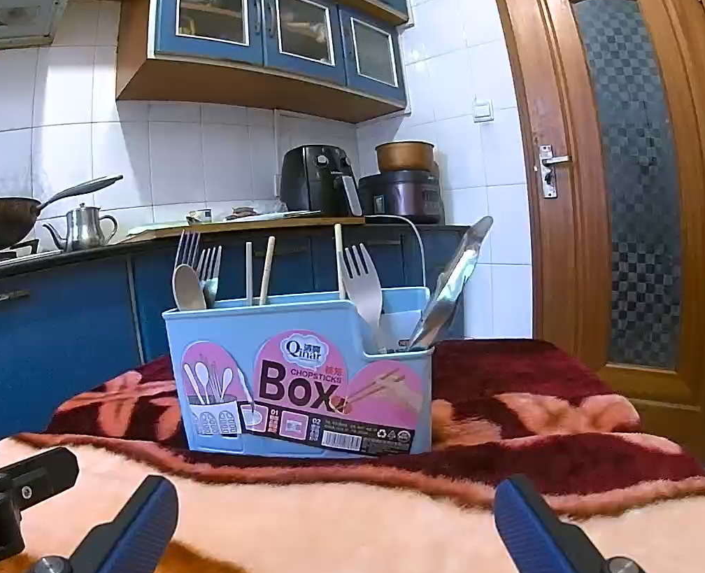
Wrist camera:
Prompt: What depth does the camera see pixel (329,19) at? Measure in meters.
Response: 1.40 m

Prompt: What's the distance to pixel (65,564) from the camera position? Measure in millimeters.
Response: 56 mm

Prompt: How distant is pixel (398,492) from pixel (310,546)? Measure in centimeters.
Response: 6 cm

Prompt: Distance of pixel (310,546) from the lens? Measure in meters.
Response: 0.18 m

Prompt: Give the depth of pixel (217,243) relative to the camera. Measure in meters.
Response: 0.88 m

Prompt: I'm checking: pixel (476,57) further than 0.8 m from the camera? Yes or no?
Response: Yes

